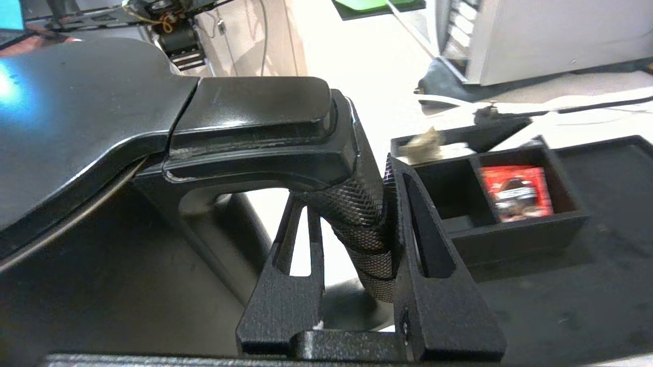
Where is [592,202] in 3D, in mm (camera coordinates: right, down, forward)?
(312, 20, 384)

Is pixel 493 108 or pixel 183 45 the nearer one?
pixel 493 108

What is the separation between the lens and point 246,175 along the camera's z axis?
8.9 cm

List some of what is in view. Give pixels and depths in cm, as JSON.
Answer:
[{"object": "textured loop handle", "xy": [357, 224], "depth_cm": 10.4}]

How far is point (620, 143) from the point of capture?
0.435m

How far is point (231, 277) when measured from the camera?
0.395 ft

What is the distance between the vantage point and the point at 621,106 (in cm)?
49.6

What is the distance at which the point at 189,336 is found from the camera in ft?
0.380

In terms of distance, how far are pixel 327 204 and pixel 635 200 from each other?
45.4 centimetres

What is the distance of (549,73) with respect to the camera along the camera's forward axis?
538mm

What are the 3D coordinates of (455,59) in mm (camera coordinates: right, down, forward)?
(210, -208, 540)

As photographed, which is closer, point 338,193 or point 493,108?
point 338,193

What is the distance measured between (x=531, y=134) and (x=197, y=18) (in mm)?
1248

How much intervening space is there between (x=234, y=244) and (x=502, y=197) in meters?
0.322

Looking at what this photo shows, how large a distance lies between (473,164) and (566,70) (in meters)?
0.347

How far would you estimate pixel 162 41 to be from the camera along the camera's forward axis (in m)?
1.168

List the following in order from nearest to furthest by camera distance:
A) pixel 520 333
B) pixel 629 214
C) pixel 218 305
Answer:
pixel 218 305 → pixel 520 333 → pixel 629 214

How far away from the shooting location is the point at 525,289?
32.7 cm
